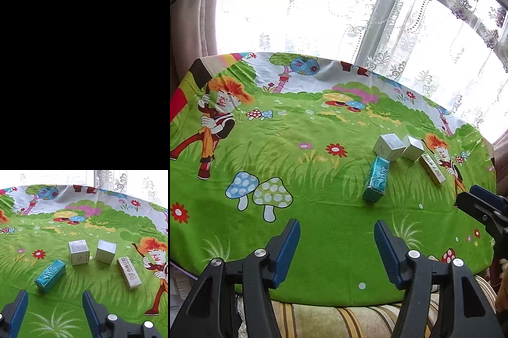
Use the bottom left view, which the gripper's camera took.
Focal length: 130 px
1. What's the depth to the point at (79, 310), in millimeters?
226 millimeters from the camera.
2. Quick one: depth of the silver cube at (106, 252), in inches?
I'd estimate 11.1 inches.
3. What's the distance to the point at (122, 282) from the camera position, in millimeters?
It's roughly 274 millimeters from the lens.
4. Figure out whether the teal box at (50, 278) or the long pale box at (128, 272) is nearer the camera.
The teal box, it seems.
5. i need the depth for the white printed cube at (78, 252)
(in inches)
It's about 10.8 inches away.
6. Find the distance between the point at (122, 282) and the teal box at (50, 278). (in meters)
Best guess: 0.156 meters.
